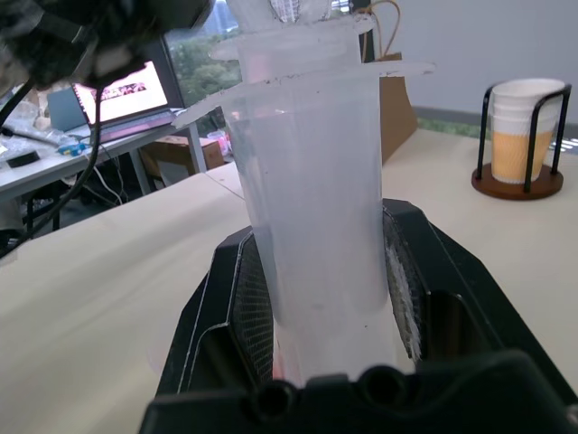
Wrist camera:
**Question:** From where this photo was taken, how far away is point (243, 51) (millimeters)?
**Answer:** 81

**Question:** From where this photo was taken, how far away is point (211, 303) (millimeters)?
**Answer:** 67

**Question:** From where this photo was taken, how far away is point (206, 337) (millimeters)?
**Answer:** 62

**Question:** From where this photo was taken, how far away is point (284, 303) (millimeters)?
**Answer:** 91

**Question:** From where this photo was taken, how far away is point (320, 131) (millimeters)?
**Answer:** 75

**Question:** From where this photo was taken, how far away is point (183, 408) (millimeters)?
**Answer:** 57

